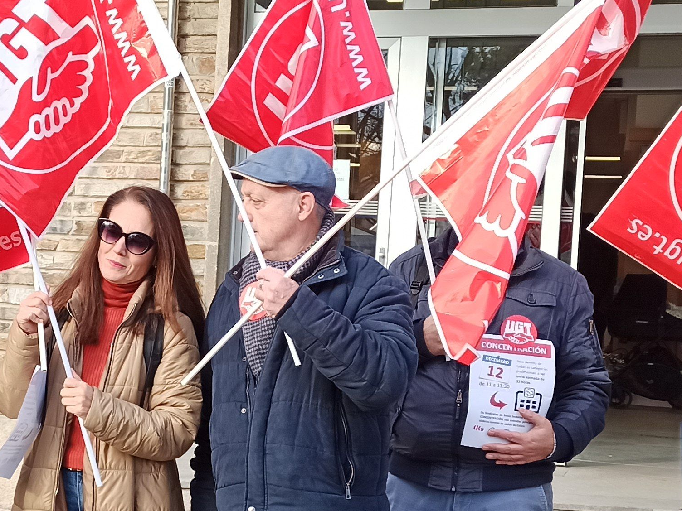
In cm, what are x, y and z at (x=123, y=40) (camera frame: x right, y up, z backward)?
(-61, 61, -381)

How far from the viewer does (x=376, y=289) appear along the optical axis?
12.2 feet

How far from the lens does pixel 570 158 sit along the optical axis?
9.79 metres

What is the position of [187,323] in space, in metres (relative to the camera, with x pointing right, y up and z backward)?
(-0.45, -0.20, -3.94)

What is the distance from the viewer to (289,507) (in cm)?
357

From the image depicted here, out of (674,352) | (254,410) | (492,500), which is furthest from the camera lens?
(674,352)

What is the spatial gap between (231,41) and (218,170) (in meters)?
0.87

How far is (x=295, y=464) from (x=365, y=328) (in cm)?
40

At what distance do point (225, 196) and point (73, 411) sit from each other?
5518mm

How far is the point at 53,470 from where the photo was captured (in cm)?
379

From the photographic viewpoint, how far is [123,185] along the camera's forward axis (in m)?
9.10

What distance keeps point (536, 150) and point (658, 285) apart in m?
11.7

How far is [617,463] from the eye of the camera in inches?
373

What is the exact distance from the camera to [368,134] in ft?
30.3

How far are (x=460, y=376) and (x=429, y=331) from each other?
0.58ft

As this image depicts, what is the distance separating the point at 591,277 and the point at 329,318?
1044 cm

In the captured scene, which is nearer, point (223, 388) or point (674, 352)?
point (223, 388)

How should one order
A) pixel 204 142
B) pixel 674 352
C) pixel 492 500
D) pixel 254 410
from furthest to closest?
pixel 674 352
pixel 204 142
pixel 492 500
pixel 254 410

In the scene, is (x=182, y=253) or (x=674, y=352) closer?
(x=182, y=253)

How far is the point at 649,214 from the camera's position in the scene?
5.17 metres

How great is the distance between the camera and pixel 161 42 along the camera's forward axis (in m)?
3.74

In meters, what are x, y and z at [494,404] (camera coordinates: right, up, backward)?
(0.47, -0.47, -4.34)

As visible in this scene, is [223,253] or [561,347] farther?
[223,253]
